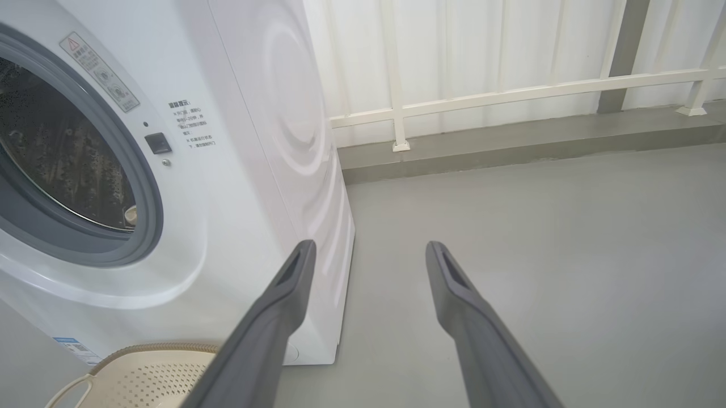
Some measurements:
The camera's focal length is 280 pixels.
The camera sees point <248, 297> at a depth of 0.42 metres.
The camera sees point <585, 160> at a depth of 1.00 metres.
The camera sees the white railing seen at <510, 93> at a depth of 1.07 metres.
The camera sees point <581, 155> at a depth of 1.03 metres.
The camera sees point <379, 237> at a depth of 0.87 metres.
